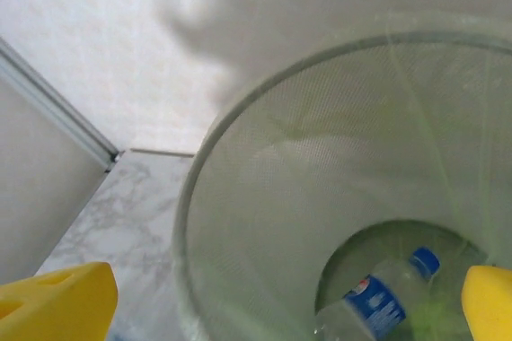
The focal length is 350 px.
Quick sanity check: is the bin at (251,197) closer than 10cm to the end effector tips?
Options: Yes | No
No
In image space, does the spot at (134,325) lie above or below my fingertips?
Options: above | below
below
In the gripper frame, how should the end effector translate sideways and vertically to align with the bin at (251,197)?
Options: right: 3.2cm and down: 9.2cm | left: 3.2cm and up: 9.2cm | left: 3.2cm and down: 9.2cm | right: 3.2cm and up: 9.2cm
left: 3.2cm and down: 9.2cm
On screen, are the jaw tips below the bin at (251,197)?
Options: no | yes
yes
